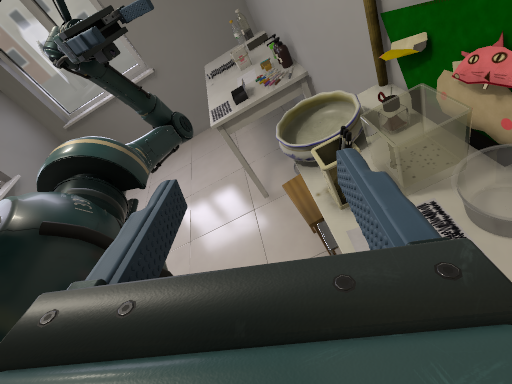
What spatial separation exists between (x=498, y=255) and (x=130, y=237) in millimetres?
435

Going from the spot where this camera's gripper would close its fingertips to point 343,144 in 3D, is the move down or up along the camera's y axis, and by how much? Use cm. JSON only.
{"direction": "up", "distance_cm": 7.1}

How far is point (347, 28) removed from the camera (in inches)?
30.71

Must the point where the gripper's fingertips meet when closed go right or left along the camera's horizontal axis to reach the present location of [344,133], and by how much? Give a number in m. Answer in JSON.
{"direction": "right", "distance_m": 0.141}

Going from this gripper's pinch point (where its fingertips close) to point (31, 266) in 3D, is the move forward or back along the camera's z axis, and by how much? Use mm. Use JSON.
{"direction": "forward", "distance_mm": 107}

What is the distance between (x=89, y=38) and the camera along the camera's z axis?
39.9cm

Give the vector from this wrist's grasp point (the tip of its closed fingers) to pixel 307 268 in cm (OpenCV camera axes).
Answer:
(1.1, 2.4, -9.0)

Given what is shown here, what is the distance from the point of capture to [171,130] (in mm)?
716

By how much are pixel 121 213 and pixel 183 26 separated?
9.791 feet

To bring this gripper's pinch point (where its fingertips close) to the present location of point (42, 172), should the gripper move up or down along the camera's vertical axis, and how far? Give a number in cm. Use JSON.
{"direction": "up", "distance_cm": 2.5}

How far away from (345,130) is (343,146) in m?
0.03

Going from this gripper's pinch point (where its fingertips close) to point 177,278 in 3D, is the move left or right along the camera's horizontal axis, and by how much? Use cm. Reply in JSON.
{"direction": "left", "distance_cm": 2.1}

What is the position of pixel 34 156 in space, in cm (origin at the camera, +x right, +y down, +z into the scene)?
(-236.1, -37.8, 286.4)

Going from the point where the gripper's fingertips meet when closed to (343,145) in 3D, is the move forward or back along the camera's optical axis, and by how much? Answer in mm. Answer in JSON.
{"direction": "forward", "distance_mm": 290}

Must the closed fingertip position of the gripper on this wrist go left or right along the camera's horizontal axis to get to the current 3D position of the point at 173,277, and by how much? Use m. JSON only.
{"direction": "left", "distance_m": 0.022}

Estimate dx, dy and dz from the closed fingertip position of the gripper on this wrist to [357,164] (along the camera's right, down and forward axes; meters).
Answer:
(0.046, -0.006, -0.029)

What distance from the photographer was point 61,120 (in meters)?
3.16

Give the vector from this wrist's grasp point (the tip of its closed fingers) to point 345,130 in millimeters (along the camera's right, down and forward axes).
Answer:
(141, -91, 274)

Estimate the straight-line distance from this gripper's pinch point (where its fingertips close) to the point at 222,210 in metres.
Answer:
2.16

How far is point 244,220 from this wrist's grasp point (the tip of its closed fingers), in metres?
1.95
